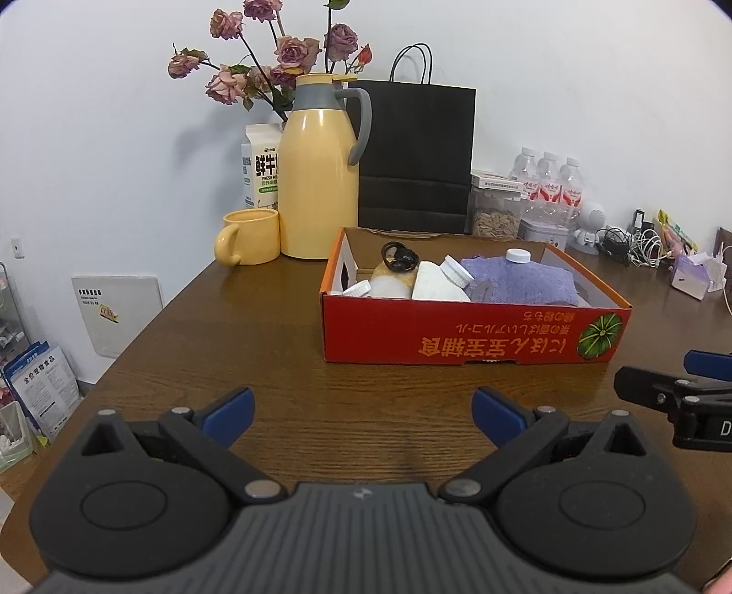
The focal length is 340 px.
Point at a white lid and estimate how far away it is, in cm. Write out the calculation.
Pixel: (451, 267)
Opposite edges: (443, 260), (467, 284)
Apparent size = sqrt((467 - 443)^2 + (284 - 260)^2) = 34 px
Physical size ≈ 3.7 cm
Depth = focal length * physical size / apparent size = 340 * 3.7 / 34 = 37.0 cm
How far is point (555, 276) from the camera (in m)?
0.33
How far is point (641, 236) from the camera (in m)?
0.69
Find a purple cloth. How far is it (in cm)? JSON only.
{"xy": [532, 283], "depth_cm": 32.7}
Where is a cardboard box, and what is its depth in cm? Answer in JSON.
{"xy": [362, 331], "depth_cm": 29.5}
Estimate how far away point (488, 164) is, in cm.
71.1
